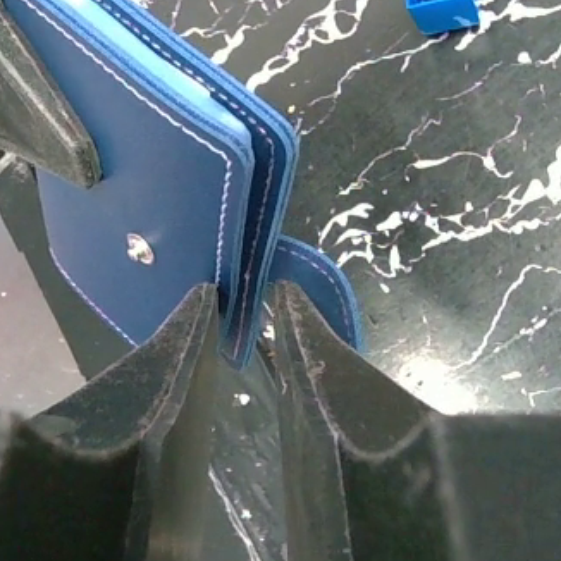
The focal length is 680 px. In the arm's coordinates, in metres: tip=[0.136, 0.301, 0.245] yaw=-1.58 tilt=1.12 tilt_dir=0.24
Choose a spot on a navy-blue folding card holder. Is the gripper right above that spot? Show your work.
Navy-blue folding card holder: at (184, 210)
Spot straight below the gripper: (245, 297)
Offset right in the image ≈ -0.002 m
Offset up in the image ≈ 0.015 m
Image right, in the arm's axes = (cos(yaw), sin(yaw)) = (cos(-1.58), sin(-1.58)) = (-0.009, -1.000)
Image up, in the arm's axes = (-sin(yaw), cos(yaw)) = (1.000, -0.009)
Move = offset right × image right + offset up × image up = -0.002 × (-0.009, -1.000) + 0.015 × (1.000, -0.009) = (0.015, 0.002) m
Target = tip + move = (0.136, 0.301) + (0.015, 0.002) = (0.151, 0.303) m
Distance to move = √(0.015² + 0.002²) = 0.015 m
Lined up (within 0.02 m)? 0.015 < 0.02, so yes
